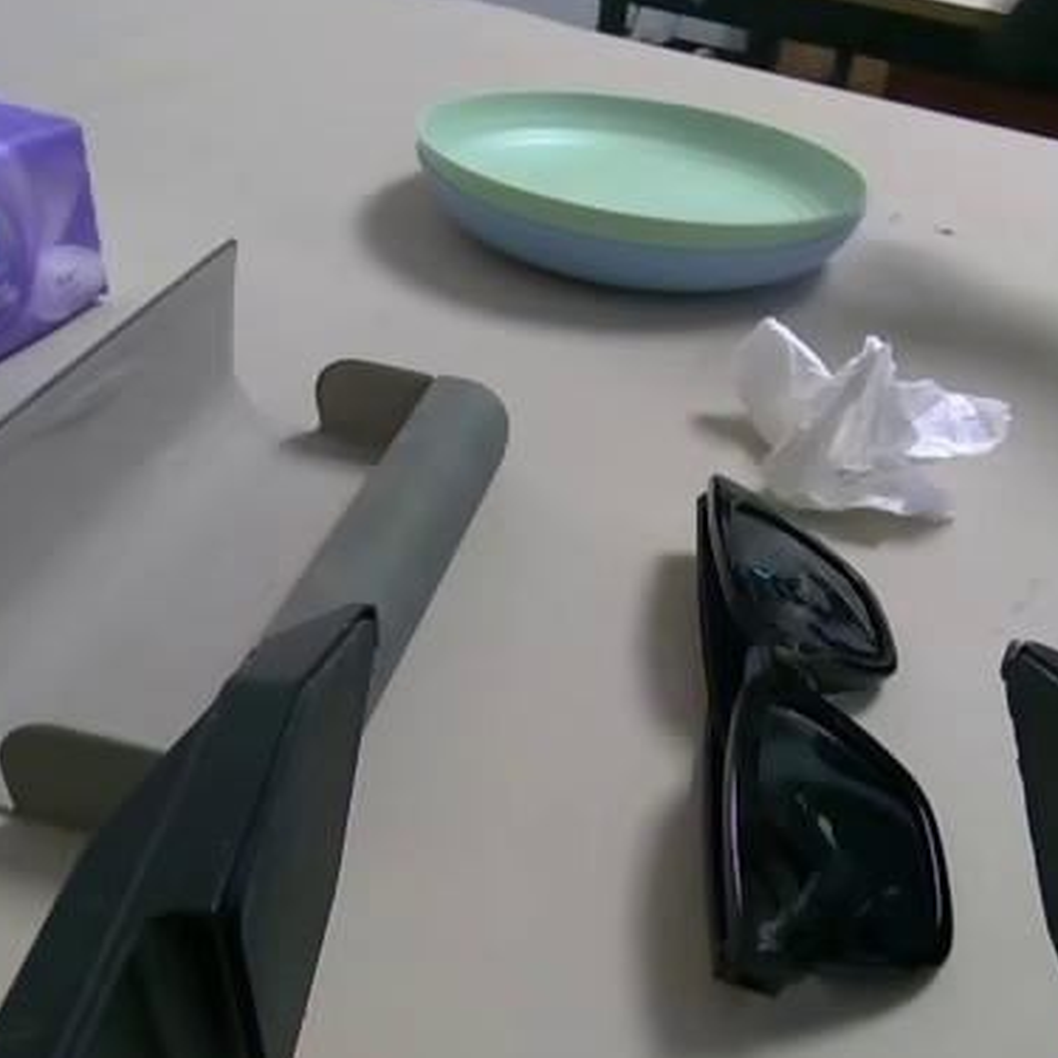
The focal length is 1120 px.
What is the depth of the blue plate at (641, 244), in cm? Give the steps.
Real size ≈ 14.7 cm
Edges: (455, 222), (819, 266)
Size in pixels = √((819 - 455)² + (266 - 222)²) = 367 px
Distance from the camera = focal length × real size / size in pixels = 1120 × 14.7 / 367 = 44.9 cm
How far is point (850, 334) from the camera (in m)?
0.438
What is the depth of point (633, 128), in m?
0.546
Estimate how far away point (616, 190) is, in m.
0.500
